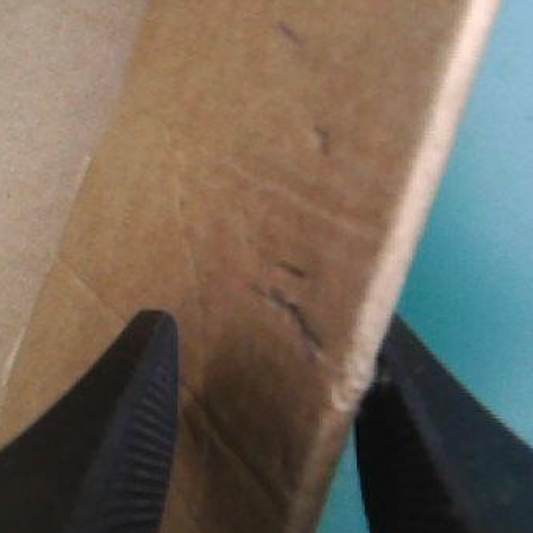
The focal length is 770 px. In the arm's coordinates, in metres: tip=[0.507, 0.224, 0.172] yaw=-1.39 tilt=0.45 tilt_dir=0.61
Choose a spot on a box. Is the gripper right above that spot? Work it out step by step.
Box: at (65, 98)
Going straight down, the gripper lands at: (266, 367)
Offset right in the image ≈ -0.069 m
Offset up in the image ≈ 0.052 m
Image right, in the arm's axes = (cos(yaw), sin(yaw)) = (cos(-1.39), sin(-1.39)) = (0.180, -0.984)
Image up, in the arm's axes = (-sin(yaw), cos(yaw)) = (0.984, 0.180)
Move = offset right · image right + offset up · image up = -0.069 · (0.180, -0.984) + 0.052 · (0.984, 0.180) = (0.039, 0.077) m
New position = tip + move = (0.507, 0.224) + (0.039, 0.077) = (0.546, 0.301) m
Length of the move = √(0.039² + 0.077²) = 0.086 m
Lined up (within 0.02 m)? 0.086 ≥ 0.02, so no
